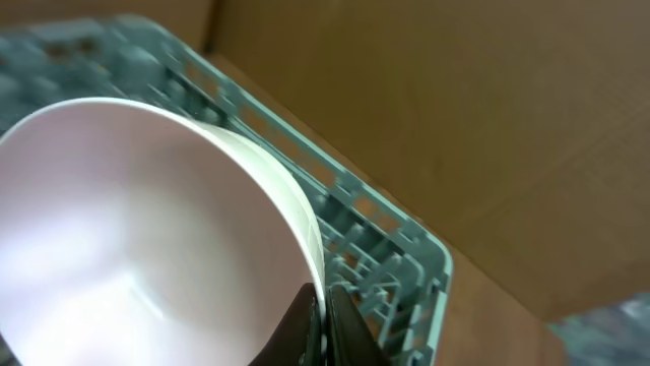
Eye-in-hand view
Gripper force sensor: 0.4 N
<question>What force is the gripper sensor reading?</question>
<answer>0.4 N</answer>
<question>Say the depth of the spot at pixel (x=176, y=84). (in m)</question>
<answer>It's roughly 0.431 metres from the lens.</answer>
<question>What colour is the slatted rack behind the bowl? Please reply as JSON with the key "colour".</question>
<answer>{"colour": "grey-green"}</answer>
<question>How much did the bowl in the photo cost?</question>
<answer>Can't tell from the photo.</answer>
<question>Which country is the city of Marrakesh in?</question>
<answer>Marrakesh is in Morocco.</answer>
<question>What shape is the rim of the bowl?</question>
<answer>The rim of the bowl is round.</answer>
<question>How far is the spot at pixel (x=637, y=201) to the white bowl at (x=133, y=234)? (in m)</question>
<answer>About 0.544 metres, straight-line.</answer>
<question>I need to know if the white bowl at (x=133, y=234) is closer than 0.3 metres to the camera.</question>
<answer>yes</answer>
